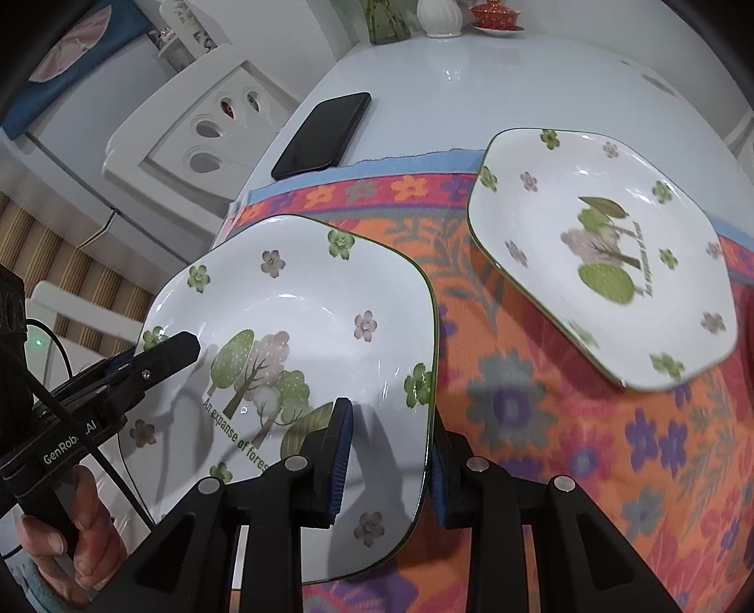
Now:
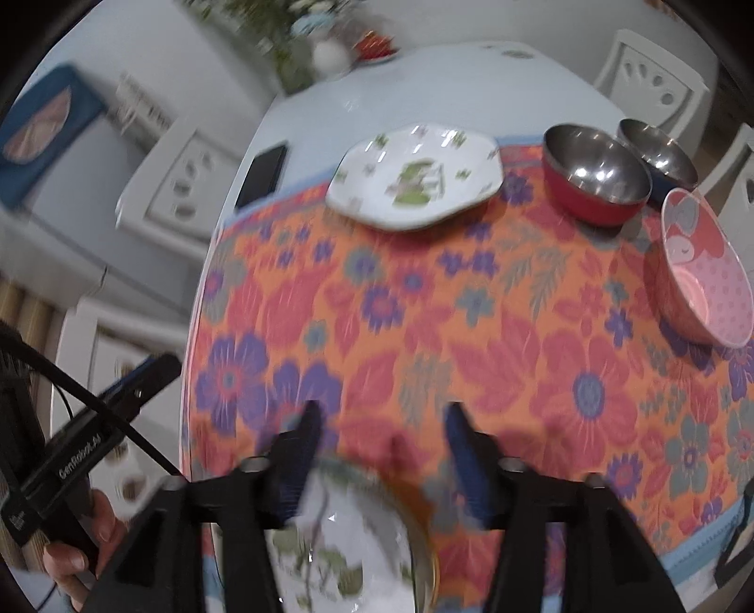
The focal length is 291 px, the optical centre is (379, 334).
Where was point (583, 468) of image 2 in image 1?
out of view
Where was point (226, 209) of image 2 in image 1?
[259, 172]
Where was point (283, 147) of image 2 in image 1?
[363, 101]
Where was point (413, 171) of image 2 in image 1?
[599, 218]
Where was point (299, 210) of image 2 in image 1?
[386, 209]
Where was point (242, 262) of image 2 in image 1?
hidden
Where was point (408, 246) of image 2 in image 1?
[590, 385]
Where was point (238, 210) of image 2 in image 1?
[275, 180]
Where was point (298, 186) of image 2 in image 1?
[383, 167]
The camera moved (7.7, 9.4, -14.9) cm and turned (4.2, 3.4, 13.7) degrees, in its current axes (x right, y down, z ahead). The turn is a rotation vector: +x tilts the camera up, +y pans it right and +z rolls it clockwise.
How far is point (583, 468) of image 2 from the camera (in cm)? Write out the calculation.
Match in image 1: out of view, so can't triangulate
Estimated depth ≈ 16.3 cm
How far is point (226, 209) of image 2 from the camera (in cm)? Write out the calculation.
Match in image 1: (259, 172)
Lens distortion: too large to triangulate
Estimated depth ≈ 43.1 cm
